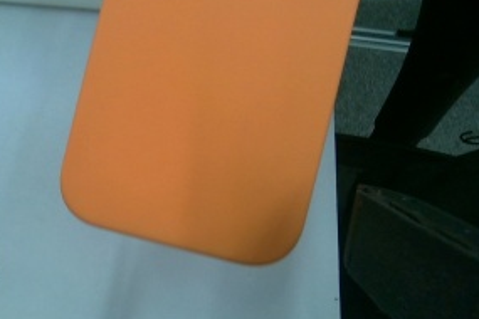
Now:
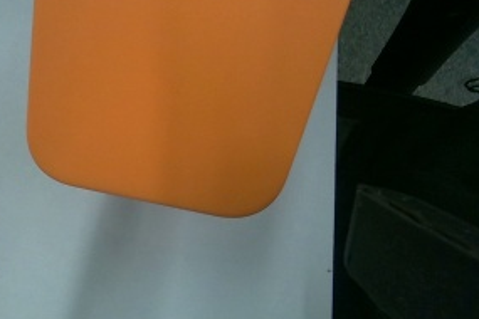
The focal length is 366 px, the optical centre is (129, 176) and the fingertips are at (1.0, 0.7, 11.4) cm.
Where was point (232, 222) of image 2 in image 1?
[251, 272]
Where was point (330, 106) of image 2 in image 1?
[329, 154]
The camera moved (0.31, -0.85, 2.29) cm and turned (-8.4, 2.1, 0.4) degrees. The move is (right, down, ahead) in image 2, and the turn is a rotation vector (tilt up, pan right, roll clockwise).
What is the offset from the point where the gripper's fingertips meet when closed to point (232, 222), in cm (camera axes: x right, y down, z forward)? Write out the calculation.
In image 1: (251, 272)
Lens distortion: small
Without the rotation = (251, 272) rotated by (8.4, -2.1, -0.4) degrees = (234, 215)
Shift in y = 215 - 222 = -7 px, too small to triangulate
Depth by eye: about 16.8 cm
Right of the camera = (x - centre x) * depth / focal length = (232 - 129) * 16.8 / 366 = 4.7 cm
Down from the camera = (y - centre y) * depth / focal length = (222 - 176) * 16.8 / 366 = 2.1 cm
Offset = (right, down, depth) - fingertips = (4.7, 2.1, 16.8) - (1.0, 0.7, 11.4) = (3.7, 1.4, 5.4) cm
Would the fingertips close on that exact spot? no
